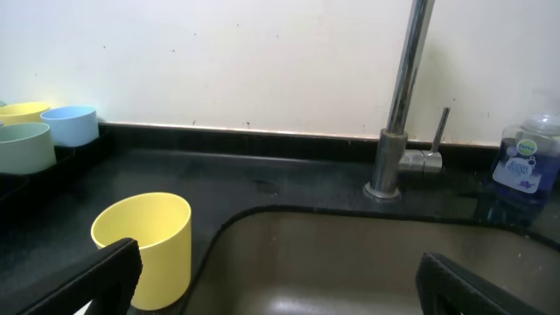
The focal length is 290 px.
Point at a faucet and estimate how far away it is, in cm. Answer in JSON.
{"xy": [395, 158], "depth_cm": 40.7}
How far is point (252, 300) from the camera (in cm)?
45.2
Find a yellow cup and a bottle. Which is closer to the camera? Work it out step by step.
Yellow cup: at (149, 218), depth ≈ 27.9 cm
Bottle: at (526, 166), depth ≈ 43.0 cm
Compare the depths: 27.9 < 43.0
Closer: yellow cup
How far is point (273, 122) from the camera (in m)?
0.522
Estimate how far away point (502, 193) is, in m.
0.460
